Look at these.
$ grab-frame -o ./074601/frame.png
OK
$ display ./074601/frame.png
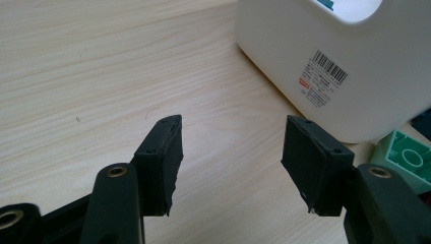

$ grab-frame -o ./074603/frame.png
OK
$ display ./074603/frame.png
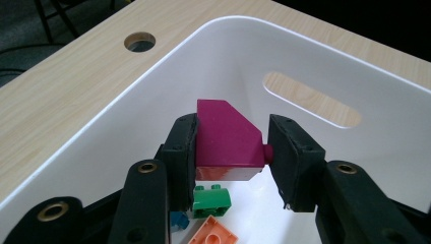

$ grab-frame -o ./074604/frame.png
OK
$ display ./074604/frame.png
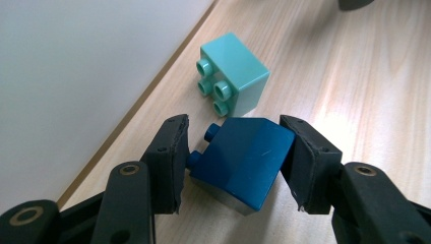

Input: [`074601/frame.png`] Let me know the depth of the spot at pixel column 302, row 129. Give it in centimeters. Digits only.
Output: 8.9
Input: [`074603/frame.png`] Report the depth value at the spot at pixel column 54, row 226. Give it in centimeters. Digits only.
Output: 5.1
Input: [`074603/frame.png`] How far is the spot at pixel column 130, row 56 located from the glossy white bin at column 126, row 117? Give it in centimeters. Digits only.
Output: 24.6
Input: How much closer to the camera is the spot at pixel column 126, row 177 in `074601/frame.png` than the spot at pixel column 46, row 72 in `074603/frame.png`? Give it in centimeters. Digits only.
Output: 24.1
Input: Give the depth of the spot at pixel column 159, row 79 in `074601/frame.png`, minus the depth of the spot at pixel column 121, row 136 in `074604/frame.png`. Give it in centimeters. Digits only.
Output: 8.3
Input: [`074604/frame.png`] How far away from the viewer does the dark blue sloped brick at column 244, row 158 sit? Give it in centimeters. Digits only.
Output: 7.0
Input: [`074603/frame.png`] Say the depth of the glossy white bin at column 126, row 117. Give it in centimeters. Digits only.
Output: 12.4
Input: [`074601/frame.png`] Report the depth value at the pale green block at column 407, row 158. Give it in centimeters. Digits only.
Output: 15.4
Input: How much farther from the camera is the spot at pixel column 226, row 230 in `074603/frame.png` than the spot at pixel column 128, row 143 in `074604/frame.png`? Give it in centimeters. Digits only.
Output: 7.5
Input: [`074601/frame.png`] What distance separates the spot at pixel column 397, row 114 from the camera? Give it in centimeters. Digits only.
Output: 13.1
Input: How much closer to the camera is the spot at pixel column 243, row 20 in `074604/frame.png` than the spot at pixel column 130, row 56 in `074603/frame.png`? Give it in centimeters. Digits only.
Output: 17.4
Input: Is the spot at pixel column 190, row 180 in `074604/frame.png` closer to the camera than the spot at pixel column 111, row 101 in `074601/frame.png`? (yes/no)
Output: yes
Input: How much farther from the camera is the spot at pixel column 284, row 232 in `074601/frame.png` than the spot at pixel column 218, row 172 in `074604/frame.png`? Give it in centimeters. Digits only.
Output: 6.5
